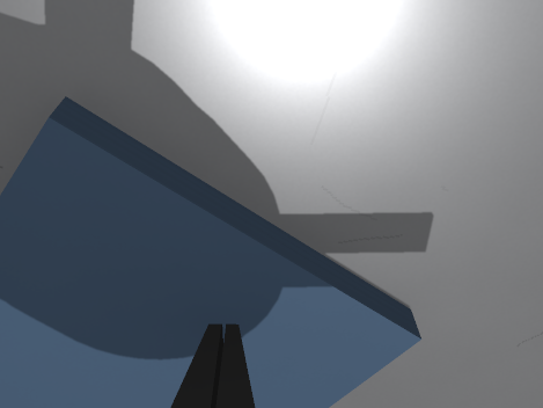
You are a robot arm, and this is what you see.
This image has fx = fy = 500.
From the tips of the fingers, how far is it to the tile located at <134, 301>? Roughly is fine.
2 centimeters

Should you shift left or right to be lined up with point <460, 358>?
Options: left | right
right

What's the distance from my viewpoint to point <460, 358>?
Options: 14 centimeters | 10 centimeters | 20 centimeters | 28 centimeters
14 centimeters

